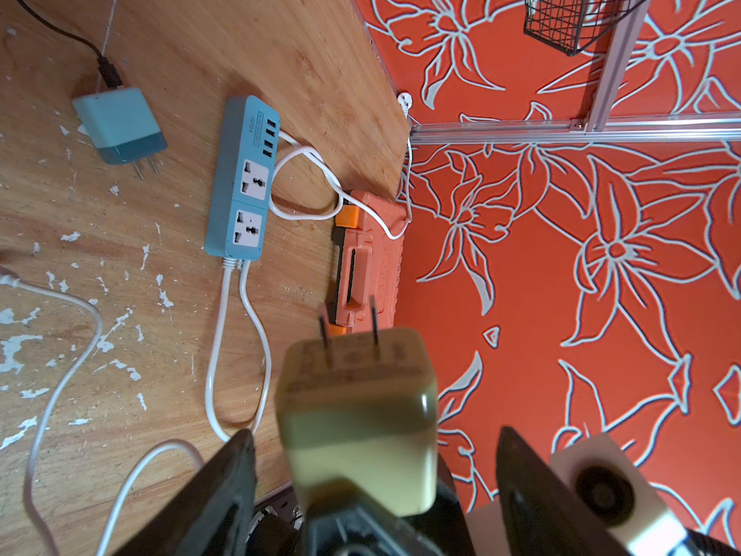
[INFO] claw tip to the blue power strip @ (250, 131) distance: 32.0 centimetres
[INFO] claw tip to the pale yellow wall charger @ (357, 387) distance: 3.1 centimetres
